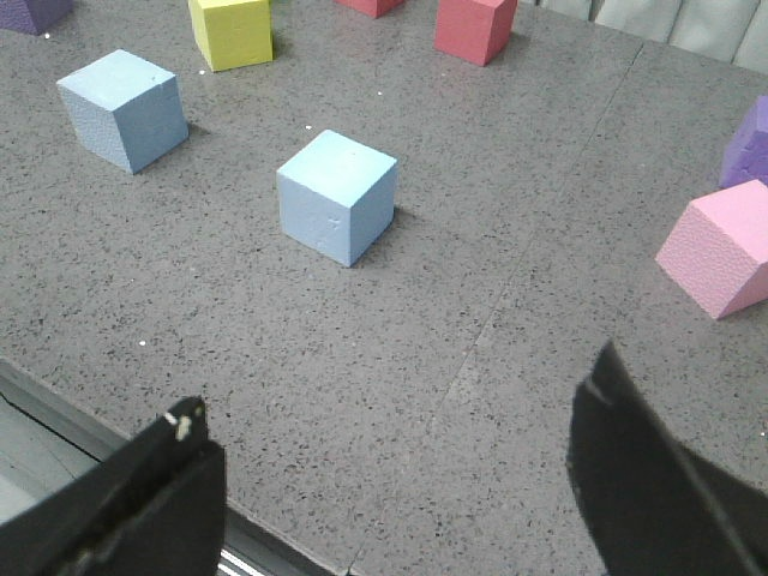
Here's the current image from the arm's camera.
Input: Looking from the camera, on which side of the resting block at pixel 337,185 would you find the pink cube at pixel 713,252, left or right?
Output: right
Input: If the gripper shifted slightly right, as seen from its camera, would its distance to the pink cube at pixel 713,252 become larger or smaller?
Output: smaller
